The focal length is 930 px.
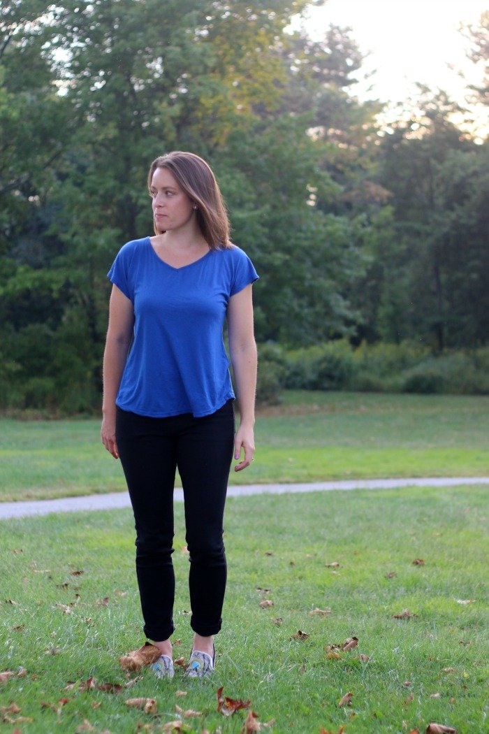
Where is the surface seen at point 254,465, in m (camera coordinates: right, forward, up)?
(0.15, 13.36, -1.41)

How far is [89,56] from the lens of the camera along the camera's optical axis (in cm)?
2197

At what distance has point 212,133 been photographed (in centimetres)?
2431

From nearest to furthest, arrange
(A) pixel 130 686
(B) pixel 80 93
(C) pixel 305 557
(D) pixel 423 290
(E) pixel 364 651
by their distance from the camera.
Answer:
(A) pixel 130 686, (E) pixel 364 651, (C) pixel 305 557, (B) pixel 80 93, (D) pixel 423 290

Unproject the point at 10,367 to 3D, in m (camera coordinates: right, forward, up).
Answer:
(-6.06, 24.16, -0.01)

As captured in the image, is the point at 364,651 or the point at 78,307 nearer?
the point at 364,651

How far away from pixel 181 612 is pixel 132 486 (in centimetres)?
172

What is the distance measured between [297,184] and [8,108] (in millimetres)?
7500

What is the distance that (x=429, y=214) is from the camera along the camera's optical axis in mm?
34344

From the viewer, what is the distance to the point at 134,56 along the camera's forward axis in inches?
881

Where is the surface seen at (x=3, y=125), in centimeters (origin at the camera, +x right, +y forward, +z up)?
(-587, 2273, 589)

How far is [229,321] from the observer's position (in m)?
3.96

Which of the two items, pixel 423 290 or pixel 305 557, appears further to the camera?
pixel 423 290

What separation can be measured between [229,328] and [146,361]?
416mm

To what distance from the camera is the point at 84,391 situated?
24.3 metres

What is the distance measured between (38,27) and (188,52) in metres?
4.35

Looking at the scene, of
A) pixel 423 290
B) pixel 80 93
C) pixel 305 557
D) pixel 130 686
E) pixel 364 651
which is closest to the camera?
pixel 130 686

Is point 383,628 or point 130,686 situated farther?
point 383,628

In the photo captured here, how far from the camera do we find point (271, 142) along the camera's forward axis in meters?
24.1

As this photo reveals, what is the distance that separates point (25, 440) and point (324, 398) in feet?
52.8

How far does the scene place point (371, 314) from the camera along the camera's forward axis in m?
40.9

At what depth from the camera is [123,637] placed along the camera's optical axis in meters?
4.44

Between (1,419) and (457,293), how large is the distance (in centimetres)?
1839
